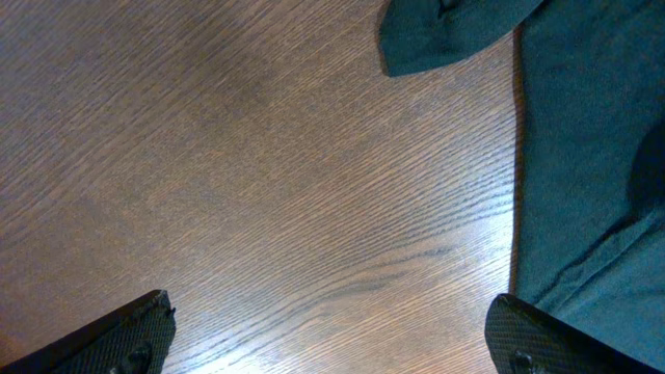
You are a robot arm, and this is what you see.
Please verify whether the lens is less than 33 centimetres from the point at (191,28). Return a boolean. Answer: true
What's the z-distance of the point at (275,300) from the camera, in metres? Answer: approximately 0.243 metres
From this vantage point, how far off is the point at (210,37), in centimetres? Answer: approximately 19.8 centimetres
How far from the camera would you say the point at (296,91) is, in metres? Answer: approximately 0.202 metres
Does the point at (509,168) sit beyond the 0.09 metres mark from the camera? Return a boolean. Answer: true
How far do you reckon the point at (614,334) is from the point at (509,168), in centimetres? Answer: approximately 14.0 centimetres
